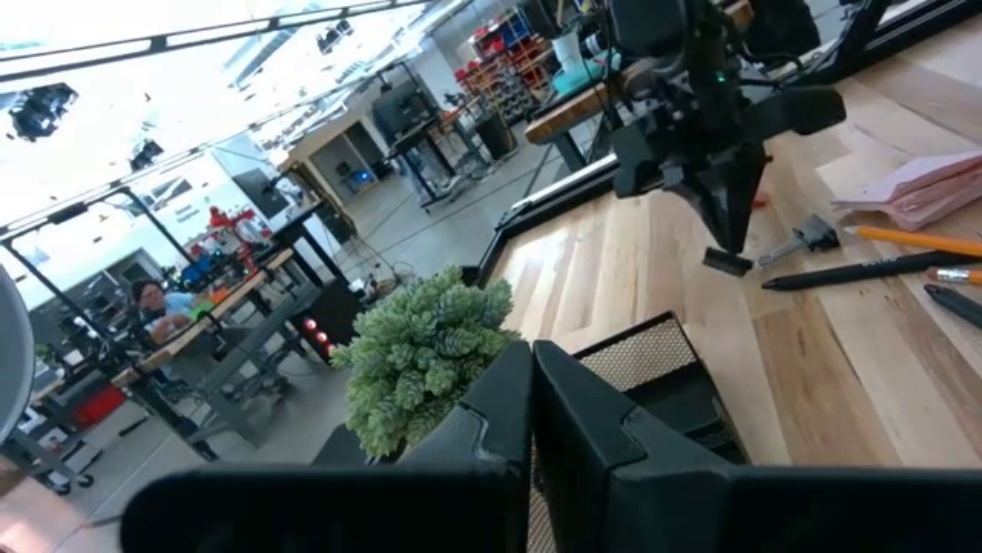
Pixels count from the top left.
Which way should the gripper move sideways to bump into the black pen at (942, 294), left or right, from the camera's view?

Right.

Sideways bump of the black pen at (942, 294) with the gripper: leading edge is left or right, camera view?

Right.

